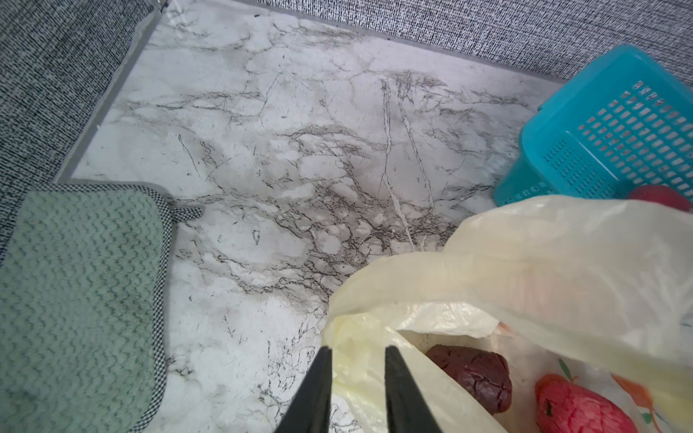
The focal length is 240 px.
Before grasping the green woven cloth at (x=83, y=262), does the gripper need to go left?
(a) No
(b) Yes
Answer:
(b) Yes
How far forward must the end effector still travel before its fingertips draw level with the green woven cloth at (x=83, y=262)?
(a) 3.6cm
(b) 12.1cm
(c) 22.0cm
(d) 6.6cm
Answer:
(b) 12.1cm
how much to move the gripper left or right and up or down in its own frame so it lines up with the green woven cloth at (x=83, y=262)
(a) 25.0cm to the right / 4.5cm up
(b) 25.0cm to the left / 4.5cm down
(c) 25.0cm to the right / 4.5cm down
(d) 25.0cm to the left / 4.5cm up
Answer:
(b) 25.0cm to the left / 4.5cm down
